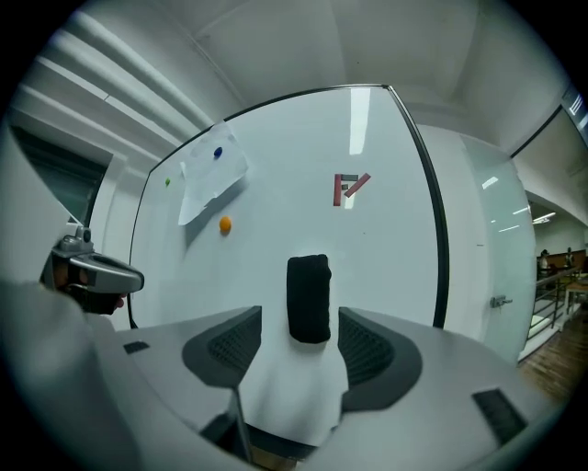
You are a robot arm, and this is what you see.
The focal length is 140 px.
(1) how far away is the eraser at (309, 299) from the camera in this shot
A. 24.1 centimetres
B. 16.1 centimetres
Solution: B
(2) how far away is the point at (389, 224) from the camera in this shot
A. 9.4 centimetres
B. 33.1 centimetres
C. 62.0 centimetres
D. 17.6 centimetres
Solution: D
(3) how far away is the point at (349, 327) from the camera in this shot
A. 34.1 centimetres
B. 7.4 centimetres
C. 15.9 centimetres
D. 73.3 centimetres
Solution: B
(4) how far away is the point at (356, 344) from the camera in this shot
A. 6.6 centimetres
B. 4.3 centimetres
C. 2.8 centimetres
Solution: A
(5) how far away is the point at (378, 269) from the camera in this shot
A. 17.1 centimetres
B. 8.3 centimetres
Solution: A
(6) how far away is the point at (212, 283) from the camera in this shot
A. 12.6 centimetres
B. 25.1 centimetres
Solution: B
